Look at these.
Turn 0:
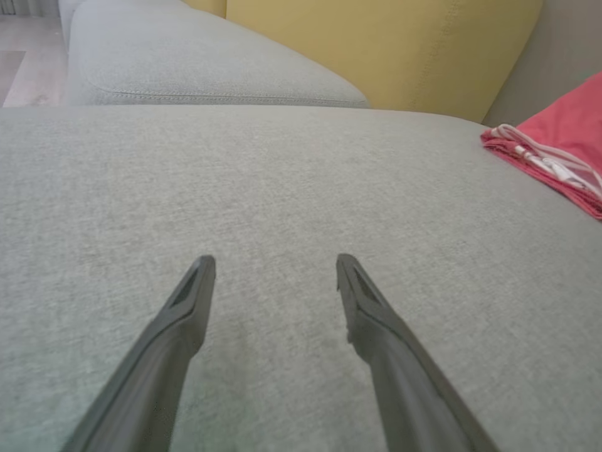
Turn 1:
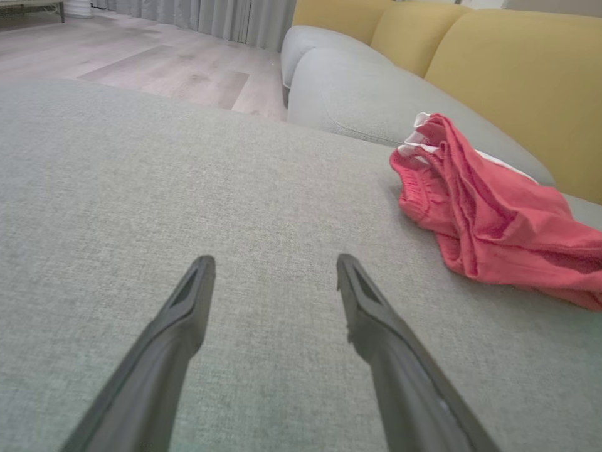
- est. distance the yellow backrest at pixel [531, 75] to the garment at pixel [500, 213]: 96.9 cm
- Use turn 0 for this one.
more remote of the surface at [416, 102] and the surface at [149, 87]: the surface at [416, 102]
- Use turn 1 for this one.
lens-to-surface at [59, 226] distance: 16.0 cm
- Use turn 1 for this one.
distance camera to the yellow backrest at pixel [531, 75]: 91.0 cm
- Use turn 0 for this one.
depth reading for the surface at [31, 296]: 9.3 cm
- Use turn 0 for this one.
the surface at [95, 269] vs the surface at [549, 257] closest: the surface at [95, 269]
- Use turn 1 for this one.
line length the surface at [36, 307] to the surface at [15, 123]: 20.5 cm
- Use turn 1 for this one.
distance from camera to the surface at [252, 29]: 314.2 cm
